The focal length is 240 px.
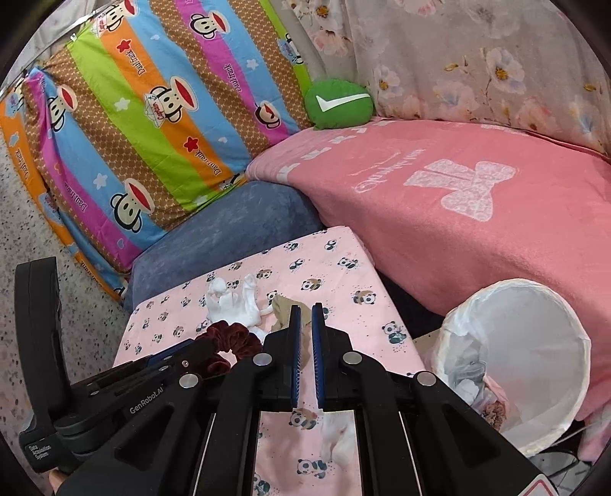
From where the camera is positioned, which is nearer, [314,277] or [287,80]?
[314,277]

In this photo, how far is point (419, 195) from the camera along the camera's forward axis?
0.417 m

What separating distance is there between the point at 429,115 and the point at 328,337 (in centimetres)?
112.5

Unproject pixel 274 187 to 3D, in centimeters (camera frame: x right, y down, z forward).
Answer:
(-12.2, -26.2, 86.2)

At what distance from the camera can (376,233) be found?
20.97 inches

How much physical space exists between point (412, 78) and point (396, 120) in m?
0.250

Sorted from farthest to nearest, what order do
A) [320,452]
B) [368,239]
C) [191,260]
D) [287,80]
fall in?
1. [287,80]
2. [191,260]
3. [368,239]
4. [320,452]

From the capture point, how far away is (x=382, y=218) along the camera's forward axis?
18.96 inches

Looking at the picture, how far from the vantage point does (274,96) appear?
941mm

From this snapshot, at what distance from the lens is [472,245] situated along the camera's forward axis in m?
0.316

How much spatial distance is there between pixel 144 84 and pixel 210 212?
64.5 centimetres

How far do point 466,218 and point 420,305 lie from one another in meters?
0.278

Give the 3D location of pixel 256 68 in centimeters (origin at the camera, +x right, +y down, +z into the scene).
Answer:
(-23.6, -87.1, 81.7)

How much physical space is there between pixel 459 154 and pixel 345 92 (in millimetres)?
767

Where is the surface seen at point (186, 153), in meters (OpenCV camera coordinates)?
(-0.499, -0.428, 0.819)

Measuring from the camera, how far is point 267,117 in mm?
962

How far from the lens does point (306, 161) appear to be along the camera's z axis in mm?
782

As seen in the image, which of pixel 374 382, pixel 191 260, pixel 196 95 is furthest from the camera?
pixel 196 95

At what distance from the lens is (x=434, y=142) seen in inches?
23.83

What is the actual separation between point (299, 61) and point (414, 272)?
1.176m

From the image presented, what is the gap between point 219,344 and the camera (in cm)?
17.6

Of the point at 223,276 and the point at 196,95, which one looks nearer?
the point at 223,276

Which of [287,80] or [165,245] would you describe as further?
[287,80]
